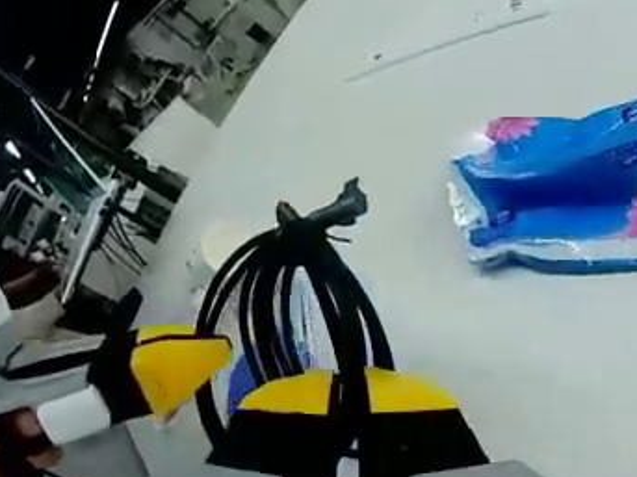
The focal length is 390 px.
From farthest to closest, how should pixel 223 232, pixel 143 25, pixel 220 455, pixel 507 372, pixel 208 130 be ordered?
pixel 143 25 → pixel 208 130 → pixel 223 232 → pixel 507 372 → pixel 220 455

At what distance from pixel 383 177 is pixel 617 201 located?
0.21m

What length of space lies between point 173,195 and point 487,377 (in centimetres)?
88.3

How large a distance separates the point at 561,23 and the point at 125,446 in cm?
71.2

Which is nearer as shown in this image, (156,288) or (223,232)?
(223,232)

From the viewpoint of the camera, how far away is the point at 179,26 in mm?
4581

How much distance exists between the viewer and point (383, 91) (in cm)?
41.0

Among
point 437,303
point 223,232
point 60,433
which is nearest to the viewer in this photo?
point 60,433

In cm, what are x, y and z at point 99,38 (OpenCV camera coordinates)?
(-314.4, -270.3, 434.8)

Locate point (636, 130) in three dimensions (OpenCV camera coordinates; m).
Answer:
(0.149, -0.046, 0.134)

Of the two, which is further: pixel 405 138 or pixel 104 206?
pixel 104 206

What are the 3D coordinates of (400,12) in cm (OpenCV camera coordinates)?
(11.6, -32.5, 48.8)

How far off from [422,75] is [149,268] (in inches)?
25.60

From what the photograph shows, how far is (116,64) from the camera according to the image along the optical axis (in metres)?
4.63

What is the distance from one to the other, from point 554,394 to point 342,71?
0.49m

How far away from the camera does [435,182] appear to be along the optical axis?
0.947ft

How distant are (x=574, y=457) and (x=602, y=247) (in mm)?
107

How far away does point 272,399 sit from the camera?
0.294ft

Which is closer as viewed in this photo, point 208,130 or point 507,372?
point 507,372

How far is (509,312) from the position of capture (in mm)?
197

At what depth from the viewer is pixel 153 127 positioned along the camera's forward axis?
2.31 metres

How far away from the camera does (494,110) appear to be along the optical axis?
27.3cm

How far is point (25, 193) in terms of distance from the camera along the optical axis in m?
4.09
